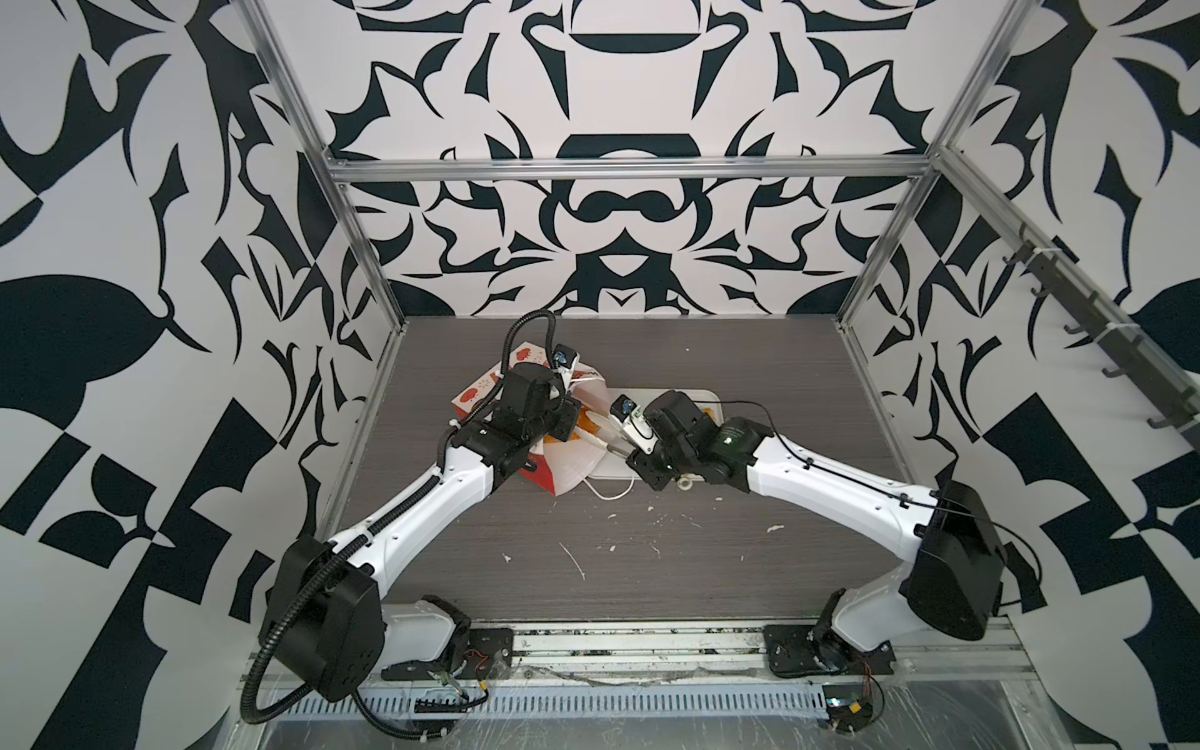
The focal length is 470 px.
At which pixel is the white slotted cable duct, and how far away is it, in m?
(612, 699), 0.715 m
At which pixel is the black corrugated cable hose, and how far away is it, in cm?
(250, 687), 35.5 cm
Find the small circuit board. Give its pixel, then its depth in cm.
(849, 708), 70.8 cm
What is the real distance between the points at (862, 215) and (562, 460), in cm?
84.5
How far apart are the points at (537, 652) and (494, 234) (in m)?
0.841
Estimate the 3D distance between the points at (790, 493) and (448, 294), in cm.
97.1
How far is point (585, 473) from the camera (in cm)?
91.0
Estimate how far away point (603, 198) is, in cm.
101.4
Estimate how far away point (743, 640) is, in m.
0.765
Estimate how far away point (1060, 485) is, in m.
0.688
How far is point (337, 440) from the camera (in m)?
1.018
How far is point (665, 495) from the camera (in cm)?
92.5
